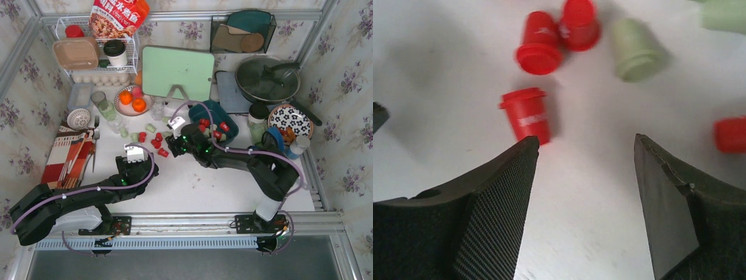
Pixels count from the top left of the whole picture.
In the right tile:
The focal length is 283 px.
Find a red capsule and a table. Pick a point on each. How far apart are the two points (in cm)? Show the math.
Red capsule: at (526, 115), depth: about 20.0 cm
Table: at (584, 140), depth: about 22.5 cm
Difference across the image: about 4.5 cm
Depth difference = 22.5 - 20.0 = 2.5 cm
Total distance = sqrt(difference across the image^2 + depth difference^2) = sqrt(4.5^2 + 2.5^2) = 5.1 cm
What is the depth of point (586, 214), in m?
0.214
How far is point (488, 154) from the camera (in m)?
0.225
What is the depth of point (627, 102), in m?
0.230
